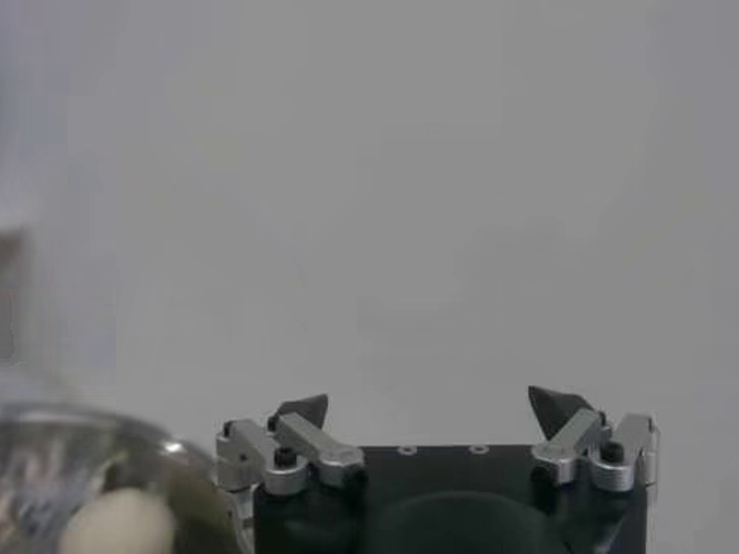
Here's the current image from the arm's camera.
Between the point at (530, 54) and the point at (667, 289), which is nearer the lens? Going with the point at (667, 289).
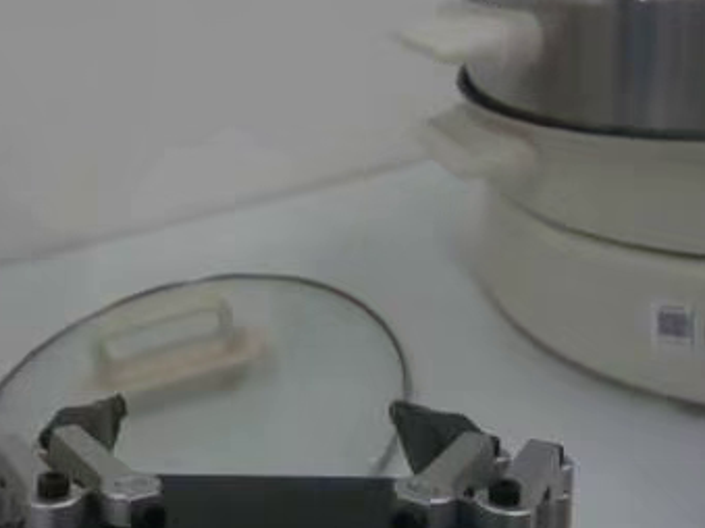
Between the point at (616, 466) and the point at (144, 277), which is nearer the lens? Going with the point at (616, 466).
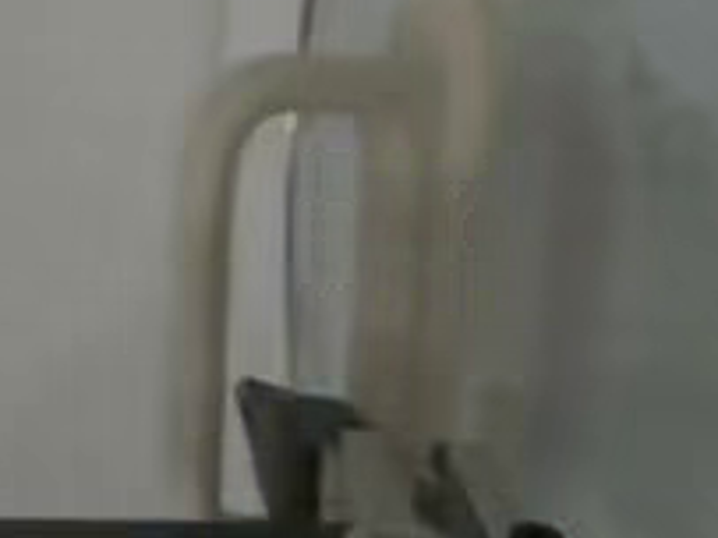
Between the point at (104, 228) and the point at (656, 384), which is nearer the lens? Going with the point at (656, 384).
